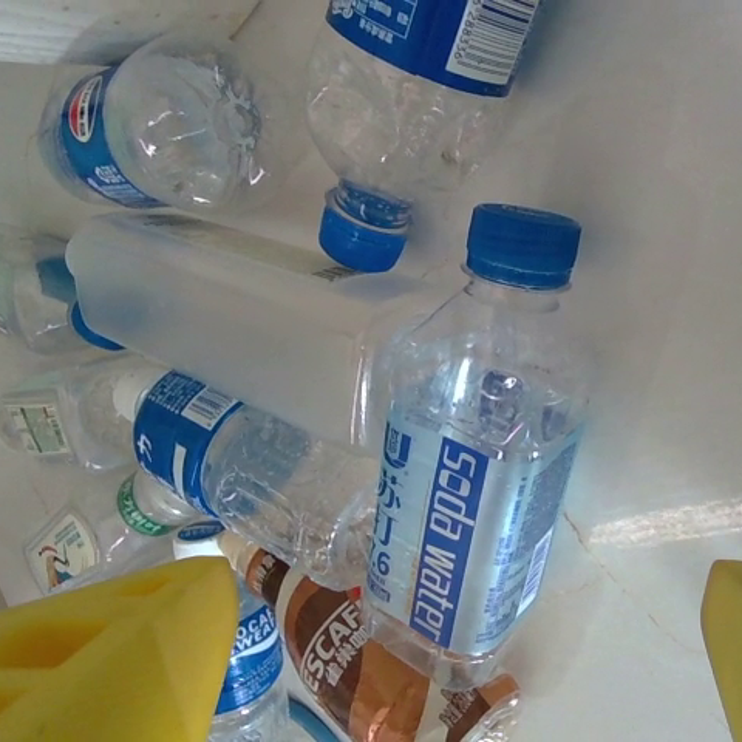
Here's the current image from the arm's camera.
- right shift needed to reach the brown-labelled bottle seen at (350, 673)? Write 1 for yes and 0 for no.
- 0
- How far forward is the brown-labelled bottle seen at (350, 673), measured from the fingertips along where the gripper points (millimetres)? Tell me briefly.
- Still 91 mm.
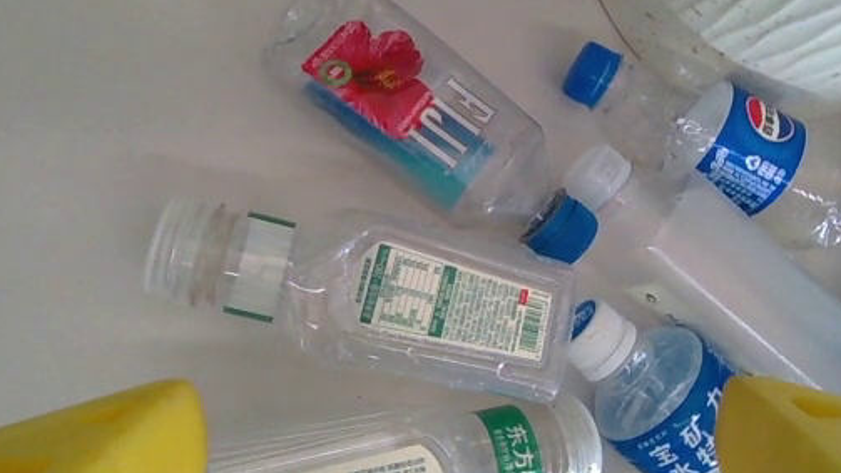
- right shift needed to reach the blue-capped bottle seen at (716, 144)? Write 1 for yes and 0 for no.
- 1
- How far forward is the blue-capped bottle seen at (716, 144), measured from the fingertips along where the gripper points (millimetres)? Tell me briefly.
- Still 214 mm.
